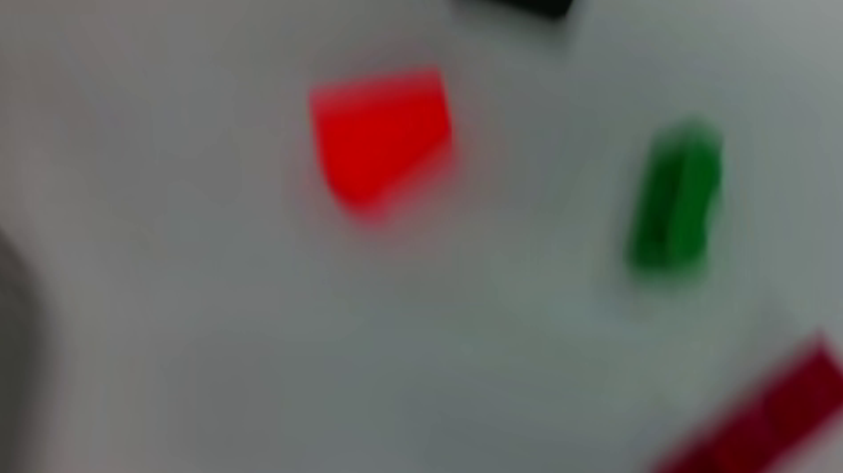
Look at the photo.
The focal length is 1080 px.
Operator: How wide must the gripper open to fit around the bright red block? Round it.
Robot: I'd put it at 3 cm.
